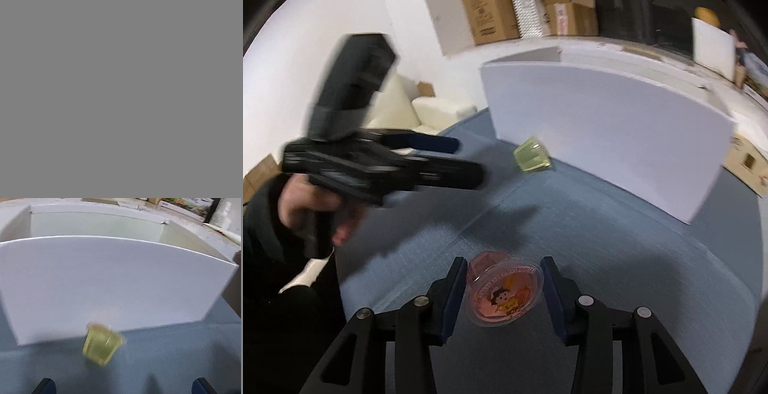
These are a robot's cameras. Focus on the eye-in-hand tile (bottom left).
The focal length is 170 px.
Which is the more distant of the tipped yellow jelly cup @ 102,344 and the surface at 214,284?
The surface at 214,284 is more distant.
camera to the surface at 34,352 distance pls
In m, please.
It's about 0.154 meters away.
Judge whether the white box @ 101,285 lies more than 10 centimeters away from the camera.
yes
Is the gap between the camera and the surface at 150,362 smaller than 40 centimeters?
yes
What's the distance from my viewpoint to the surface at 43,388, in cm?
Roughly 8.2 centimeters.
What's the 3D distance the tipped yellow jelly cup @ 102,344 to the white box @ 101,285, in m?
I'd say 0.058 meters.
